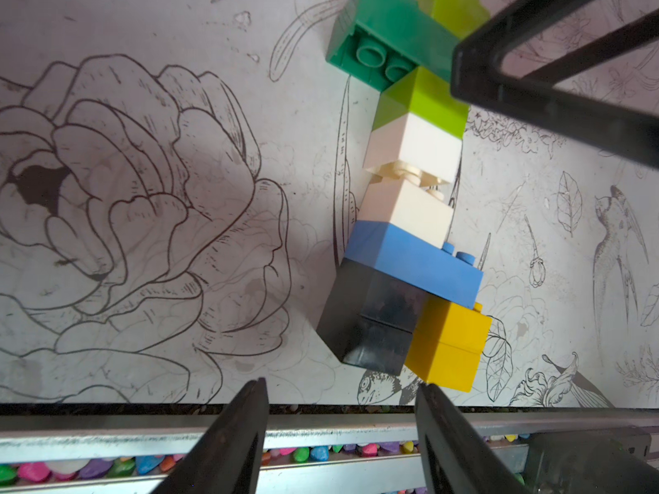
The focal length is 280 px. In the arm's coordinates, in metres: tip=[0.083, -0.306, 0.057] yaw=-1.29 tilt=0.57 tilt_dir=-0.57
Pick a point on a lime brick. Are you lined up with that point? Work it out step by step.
Lime brick: at (419, 95)
Where the gripper would land: (301, 338)
Error right in the image ≈ 0.044 m
Error up in the image ≈ 0.105 m
Image right, in the arm's axes = (cos(yaw), sin(yaw)) = (cos(-1.29), sin(-1.29)) = (0.277, -0.961)
Image up, in the arm's axes = (-sin(yaw), cos(yaw)) = (0.961, 0.277)
Move = error right × image right + error up × image up = 0.044 × (0.277, -0.961) + 0.105 × (0.961, 0.277) = (0.113, -0.013) m
Goal = tip + move = (0.083, -0.306) + (0.113, -0.013) = (0.196, -0.319) m
Length of the move = √(0.113² + (-0.013)²) = 0.114 m
Lined up (within 0.02 m)? 0.114 ≥ 0.02, so no
